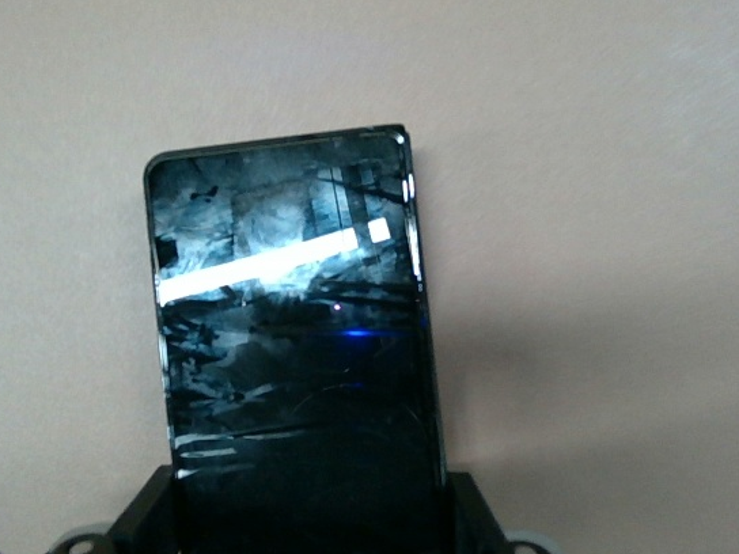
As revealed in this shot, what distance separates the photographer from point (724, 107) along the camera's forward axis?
0.163m

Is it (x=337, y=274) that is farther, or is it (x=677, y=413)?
(x=677, y=413)

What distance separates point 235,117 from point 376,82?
0.044 meters

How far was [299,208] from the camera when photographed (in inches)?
5.38

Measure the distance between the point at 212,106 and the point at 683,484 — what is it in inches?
7.27

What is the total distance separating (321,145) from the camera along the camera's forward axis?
0.137 meters

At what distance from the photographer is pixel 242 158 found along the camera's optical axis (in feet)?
0.449

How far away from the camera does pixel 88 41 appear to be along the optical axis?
160mm

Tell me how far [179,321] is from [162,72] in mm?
79

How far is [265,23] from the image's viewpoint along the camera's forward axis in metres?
0.161

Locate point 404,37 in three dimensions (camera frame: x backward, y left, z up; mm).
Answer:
(-161, -10, 72)

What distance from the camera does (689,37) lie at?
0.163 meters

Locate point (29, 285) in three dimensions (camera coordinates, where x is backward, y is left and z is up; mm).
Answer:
(-158, 105, -3)

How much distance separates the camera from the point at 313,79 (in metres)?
0.161

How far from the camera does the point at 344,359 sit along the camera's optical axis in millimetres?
136

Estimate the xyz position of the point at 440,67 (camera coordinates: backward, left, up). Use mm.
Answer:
(-161, -21, 63)

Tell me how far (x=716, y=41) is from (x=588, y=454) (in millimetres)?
131

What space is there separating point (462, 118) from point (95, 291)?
12.3cm

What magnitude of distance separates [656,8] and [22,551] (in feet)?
0.841

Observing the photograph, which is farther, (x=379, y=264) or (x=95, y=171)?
(x=95, y=171)
